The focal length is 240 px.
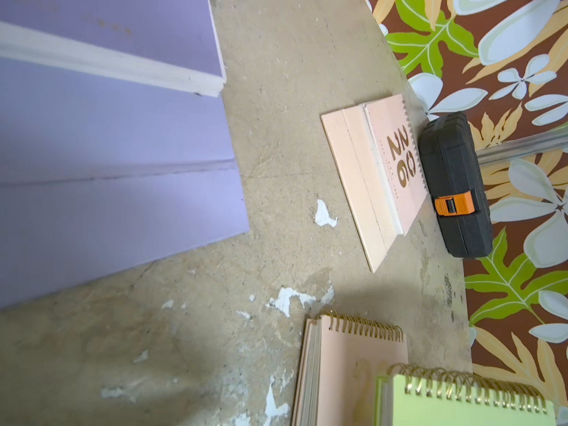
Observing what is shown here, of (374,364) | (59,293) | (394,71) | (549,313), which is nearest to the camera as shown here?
(59,293)

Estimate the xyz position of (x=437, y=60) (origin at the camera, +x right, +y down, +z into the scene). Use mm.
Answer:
(289, -268, 439)

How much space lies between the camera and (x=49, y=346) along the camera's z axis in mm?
81

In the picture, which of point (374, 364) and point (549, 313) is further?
point (549, 313)

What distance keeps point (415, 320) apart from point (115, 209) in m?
0.34

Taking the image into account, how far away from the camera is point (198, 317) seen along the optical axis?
11.5 cm

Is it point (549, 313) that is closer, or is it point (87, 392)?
point (87, 392)

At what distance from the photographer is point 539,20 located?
14.05 inches

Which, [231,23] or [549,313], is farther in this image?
[549,313]

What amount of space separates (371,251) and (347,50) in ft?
0.71

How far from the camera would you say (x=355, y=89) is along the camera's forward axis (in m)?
0.27

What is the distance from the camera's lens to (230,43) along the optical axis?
0.499 feet

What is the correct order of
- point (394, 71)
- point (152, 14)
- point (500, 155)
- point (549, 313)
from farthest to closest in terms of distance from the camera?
1. point (500, 155)
2. point (549, 313)
3. point (394, 71)
4. point (152, 14)

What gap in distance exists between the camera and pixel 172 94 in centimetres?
11.6

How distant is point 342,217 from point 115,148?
0.565 feet

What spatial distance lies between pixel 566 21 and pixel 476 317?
1.791 ft

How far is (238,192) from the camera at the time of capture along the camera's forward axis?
0.14 metres

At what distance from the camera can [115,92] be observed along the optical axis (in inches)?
3.89

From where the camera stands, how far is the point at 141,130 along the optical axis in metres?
0.10

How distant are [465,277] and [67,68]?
2.522 ft

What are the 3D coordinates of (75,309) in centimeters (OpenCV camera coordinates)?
(-7.4, 3.2, 8.6)

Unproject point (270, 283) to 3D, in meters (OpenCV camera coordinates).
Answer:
(-0.008, 0.041, 0.148)

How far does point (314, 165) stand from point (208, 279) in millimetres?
120
